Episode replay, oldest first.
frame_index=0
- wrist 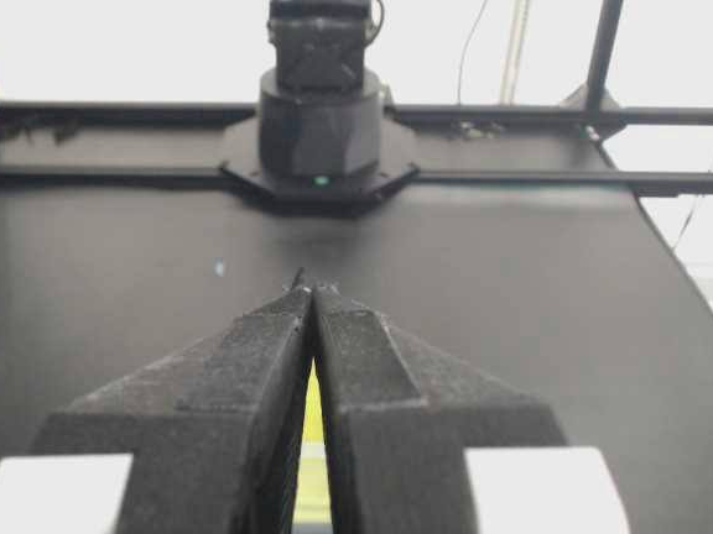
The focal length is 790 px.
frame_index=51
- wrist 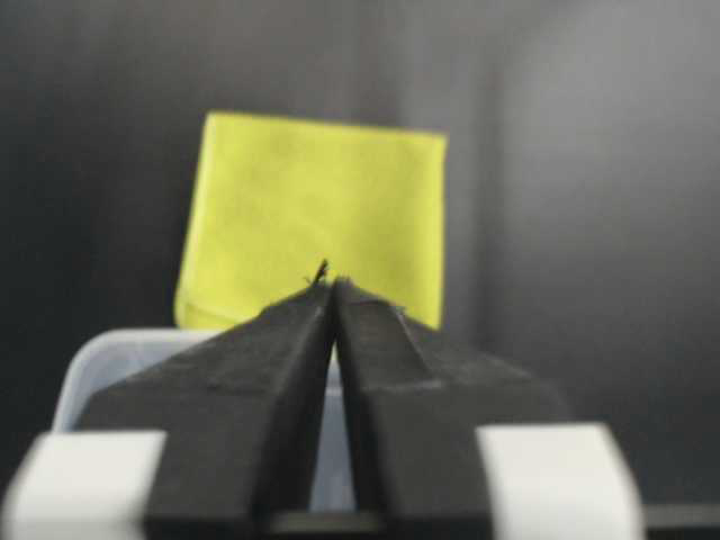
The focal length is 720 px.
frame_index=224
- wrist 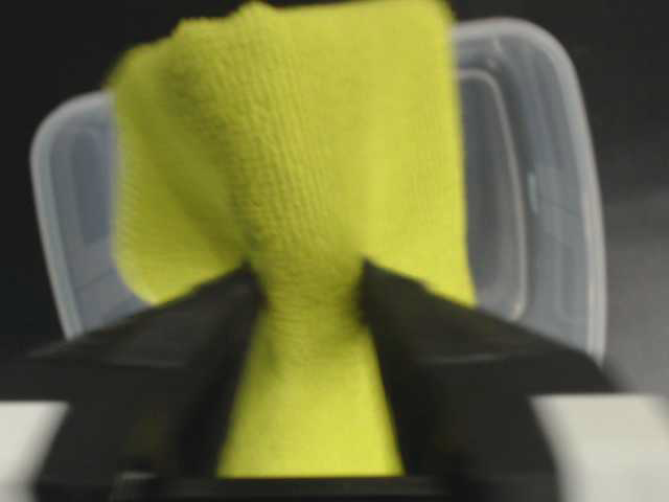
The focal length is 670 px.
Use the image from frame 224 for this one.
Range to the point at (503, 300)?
I'd estimate 313 millimetres.
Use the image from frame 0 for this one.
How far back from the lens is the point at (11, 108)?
Roughly 849 millimetres.
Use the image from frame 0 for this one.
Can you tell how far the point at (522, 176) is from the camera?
Maybe 754 millimetres.
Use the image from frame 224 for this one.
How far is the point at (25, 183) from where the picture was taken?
Approximately 314 millimetres.
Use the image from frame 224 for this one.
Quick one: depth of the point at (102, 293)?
About 303 millimetres from the camera.
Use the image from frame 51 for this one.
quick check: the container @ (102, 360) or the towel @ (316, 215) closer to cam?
Looks like the container.
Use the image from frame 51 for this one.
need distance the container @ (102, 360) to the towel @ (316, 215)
Looks like 148 millimetres.
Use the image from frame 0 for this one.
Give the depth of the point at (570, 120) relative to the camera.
It's 888 millimetres away.
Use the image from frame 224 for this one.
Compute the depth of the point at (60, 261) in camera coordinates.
It's roughly 291 millimetres from the lens.
